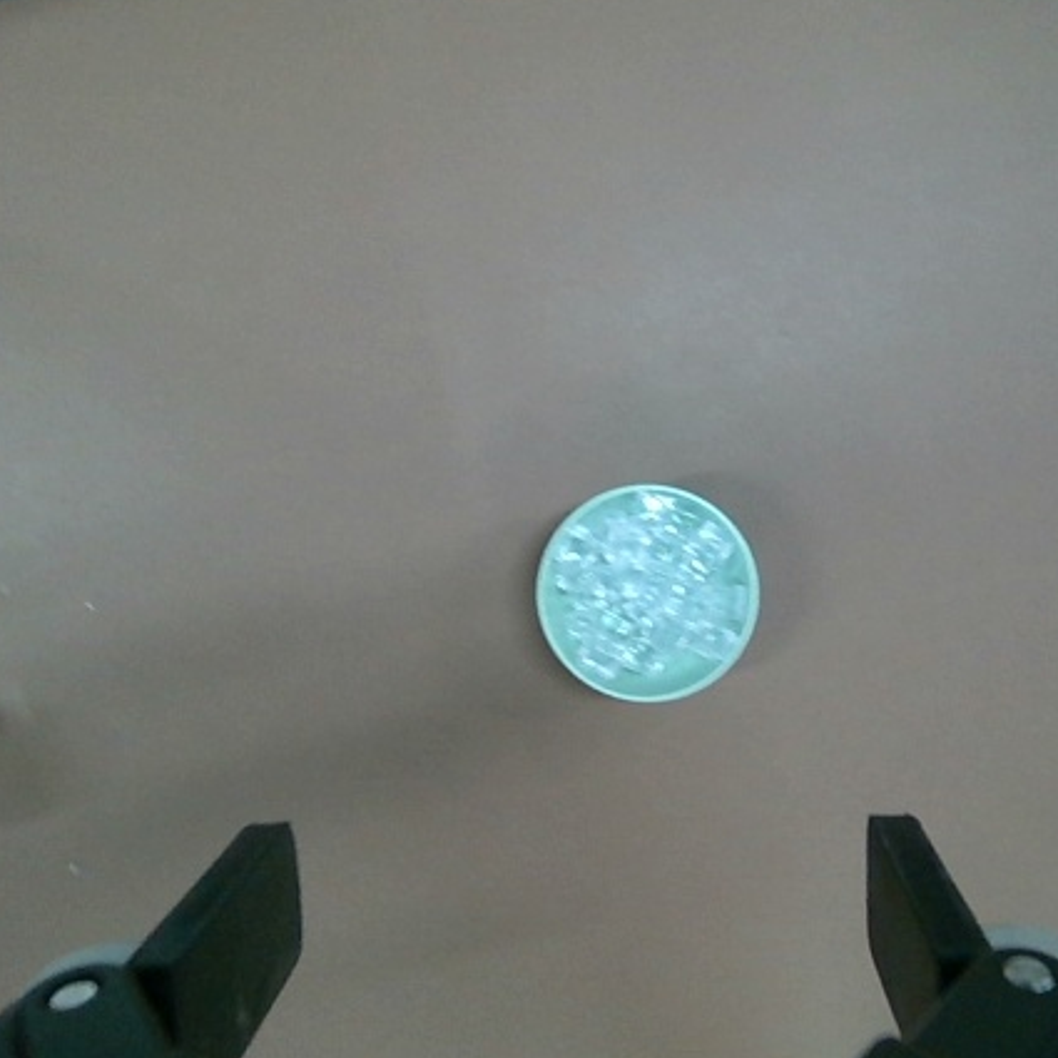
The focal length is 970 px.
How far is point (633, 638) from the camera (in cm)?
60.9
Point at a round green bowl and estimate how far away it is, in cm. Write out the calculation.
Position in the image: (688, 673)
Opposite edges: (536, 592), (758, 592)
Size in pixels = 758 − 536 = 222 px
Actual size ≈ 13.7 cm
Depth = focal length × actual size ÷ size in pixels = 970 × 13.7 ÷ 222 = 59.9 cm
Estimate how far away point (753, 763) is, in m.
0.65
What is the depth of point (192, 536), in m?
0.63
